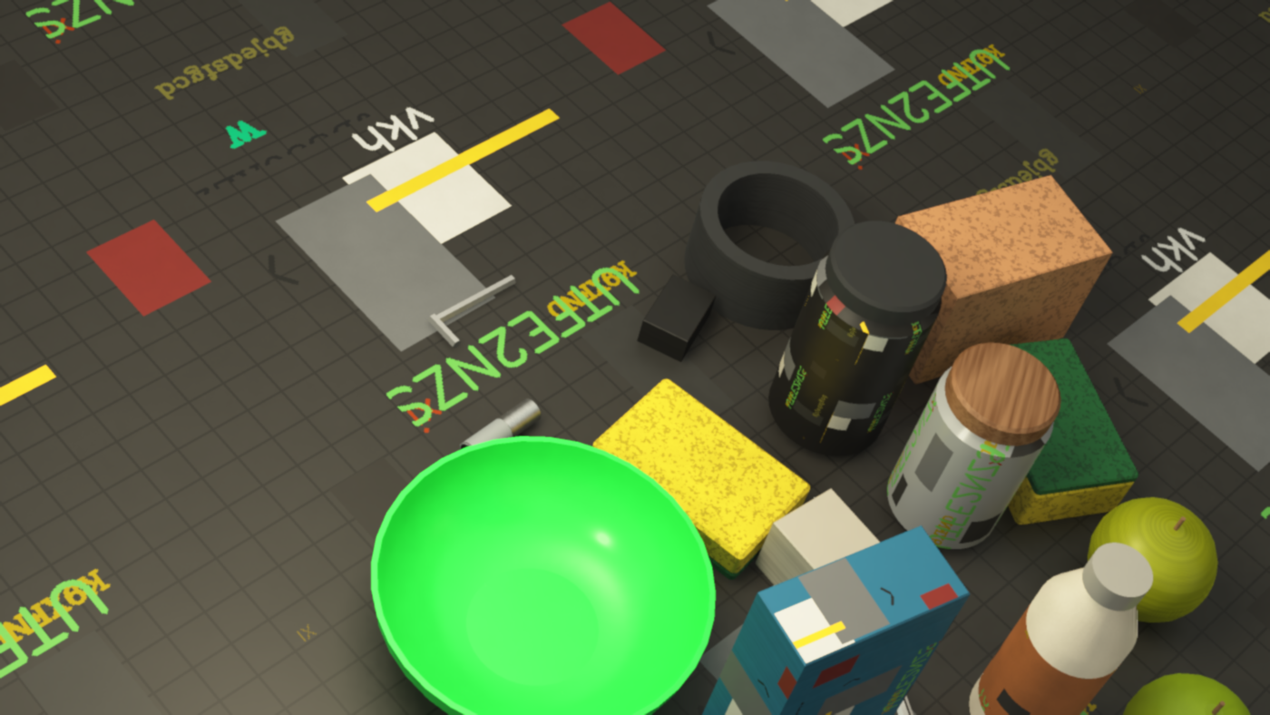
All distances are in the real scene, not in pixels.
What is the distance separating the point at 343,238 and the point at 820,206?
0.294 m

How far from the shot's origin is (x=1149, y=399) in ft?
3.691

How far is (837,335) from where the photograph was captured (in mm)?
970

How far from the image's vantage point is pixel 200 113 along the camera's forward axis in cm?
112.8

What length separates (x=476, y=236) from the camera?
1.107 meters

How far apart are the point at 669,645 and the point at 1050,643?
192mm

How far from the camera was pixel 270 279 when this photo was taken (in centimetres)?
105.7

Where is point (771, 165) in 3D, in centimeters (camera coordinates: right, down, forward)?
(8.5, -12.0, 112.4)

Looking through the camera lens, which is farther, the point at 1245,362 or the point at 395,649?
the point at 1245,362

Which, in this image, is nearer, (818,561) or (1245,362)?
(818,561)

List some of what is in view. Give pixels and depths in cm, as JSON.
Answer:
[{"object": "bottle", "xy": [1068, 639], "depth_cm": 87.0}, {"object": "sponge", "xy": [707, 473], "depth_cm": 99.7}]

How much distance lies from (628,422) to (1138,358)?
1.157 feet

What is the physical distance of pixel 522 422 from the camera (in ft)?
3.317

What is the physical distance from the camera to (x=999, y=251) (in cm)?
106.2

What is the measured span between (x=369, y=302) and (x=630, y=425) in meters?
0.176

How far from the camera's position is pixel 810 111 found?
123.3 centimetres

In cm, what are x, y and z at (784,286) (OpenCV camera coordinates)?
(8.9, -4.2, 107.1)

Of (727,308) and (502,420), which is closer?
(502,420)
